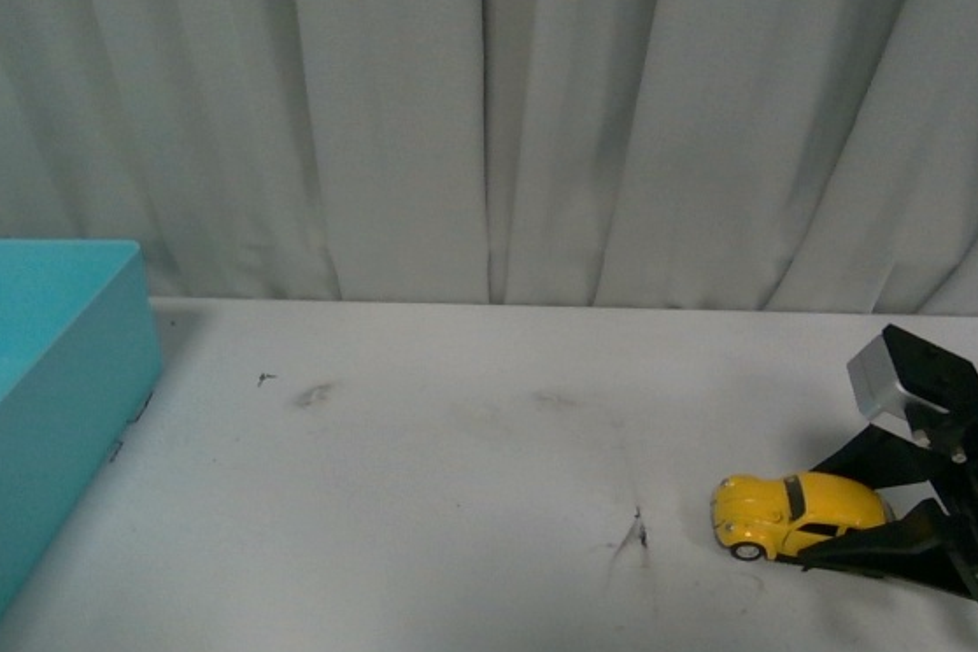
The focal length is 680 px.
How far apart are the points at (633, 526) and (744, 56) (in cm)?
30.0
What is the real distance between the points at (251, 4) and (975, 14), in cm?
44.1
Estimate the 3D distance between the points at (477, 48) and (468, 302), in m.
0.21
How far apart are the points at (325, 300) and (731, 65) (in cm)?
37.1
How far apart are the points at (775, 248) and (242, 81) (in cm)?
41.9
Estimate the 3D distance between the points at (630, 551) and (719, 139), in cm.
28.0
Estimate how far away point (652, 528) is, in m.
0.41
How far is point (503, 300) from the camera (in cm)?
59.6
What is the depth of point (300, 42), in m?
0.45
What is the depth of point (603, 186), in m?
0.51
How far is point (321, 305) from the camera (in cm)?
61.1
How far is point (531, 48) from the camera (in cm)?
45.3
